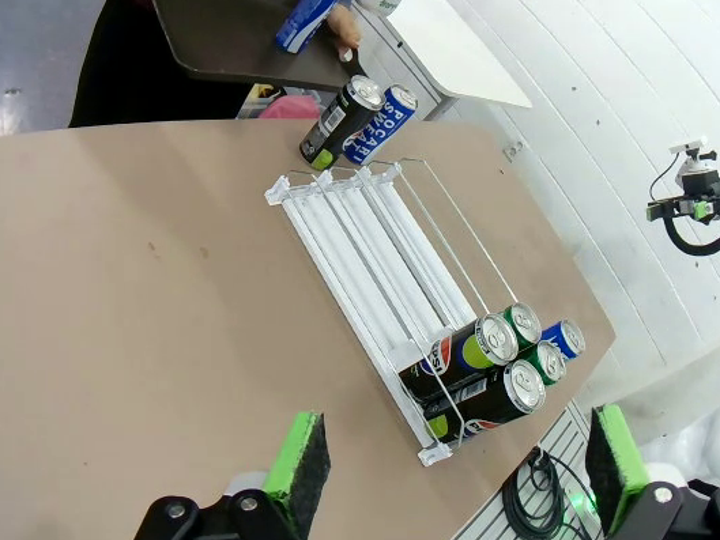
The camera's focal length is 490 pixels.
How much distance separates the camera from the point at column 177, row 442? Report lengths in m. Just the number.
0.39
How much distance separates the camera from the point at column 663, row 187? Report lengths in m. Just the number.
1.66
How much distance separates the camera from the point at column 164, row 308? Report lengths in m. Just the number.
0.45
